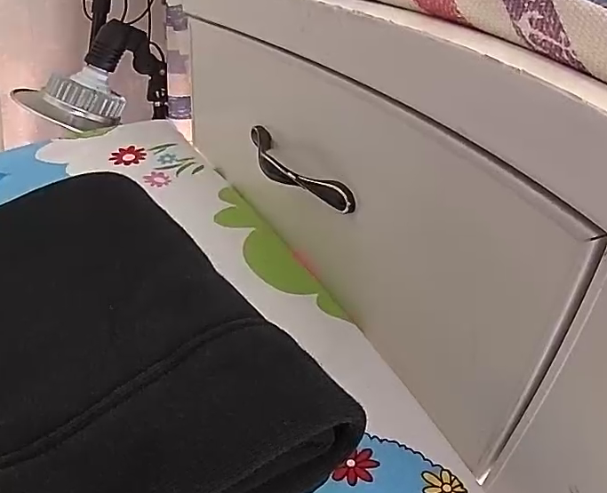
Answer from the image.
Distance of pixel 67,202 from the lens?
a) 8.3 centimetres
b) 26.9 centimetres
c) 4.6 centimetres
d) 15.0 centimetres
b) 26.9 centimetres
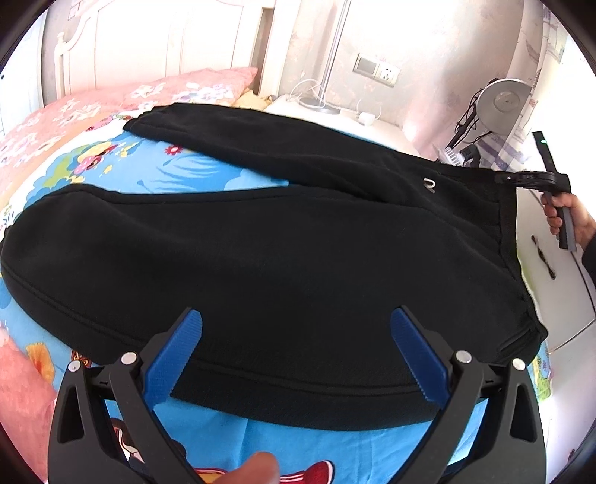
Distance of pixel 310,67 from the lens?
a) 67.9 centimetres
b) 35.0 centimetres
a) 67.9 centimetres
